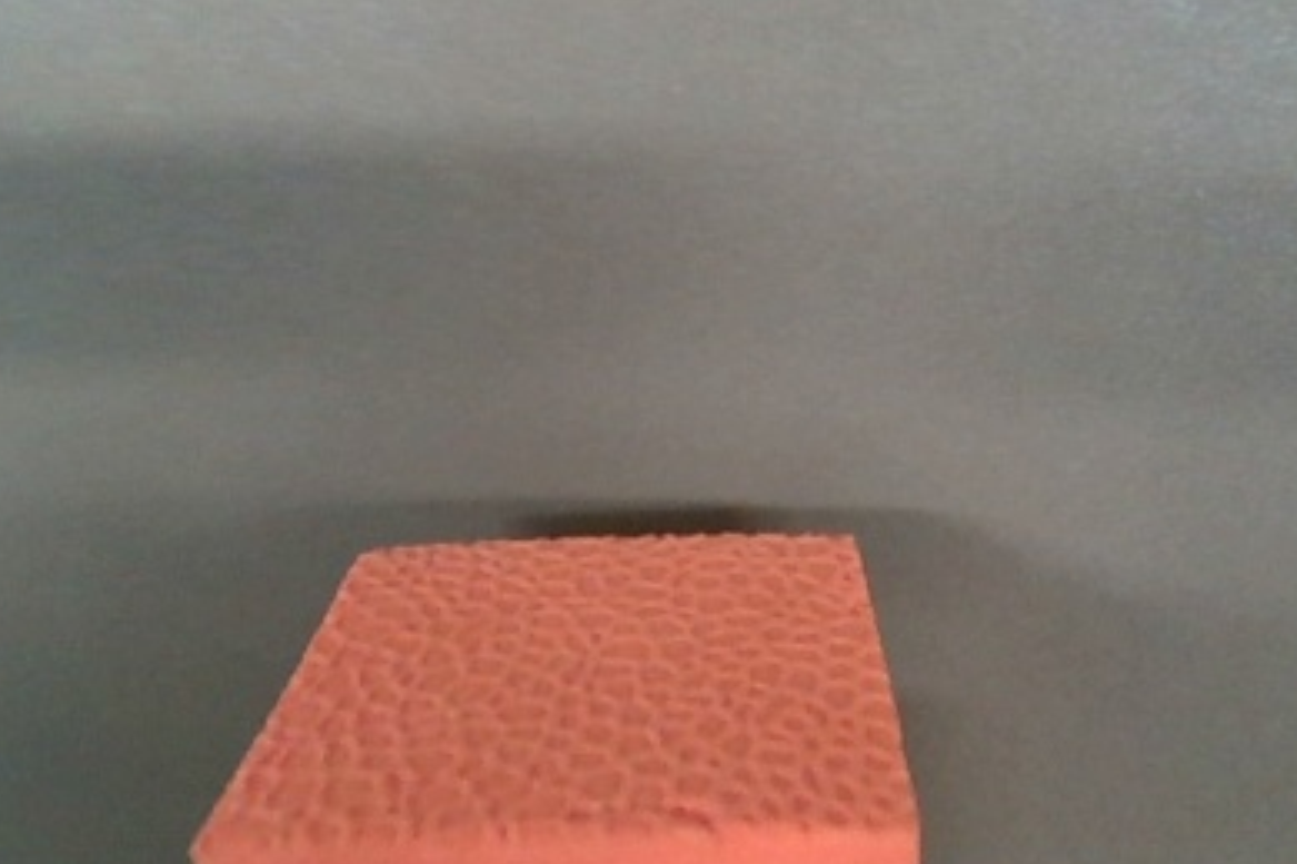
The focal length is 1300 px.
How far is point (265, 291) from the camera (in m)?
0.172
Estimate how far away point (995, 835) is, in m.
0.179
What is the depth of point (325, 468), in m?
0.178
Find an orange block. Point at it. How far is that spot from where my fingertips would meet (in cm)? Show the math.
Where the fingertips would meet: at (617, 842), depth ≈ 16.4 cm
Orange block: at (548, 765), depth ≈ 11.7 cm
Forward = object depth - fingertip depth = 11.7 - 16.4 = -4.7 cm
Right of the fingertips ≈ -0.3 cm
Down from the fingertips ≈ -2.4 cm
Total distance = √(forward² + right² + down²) = √((-4.7)² + (-0.3)² + (-2.4)²) = 5.3 cm
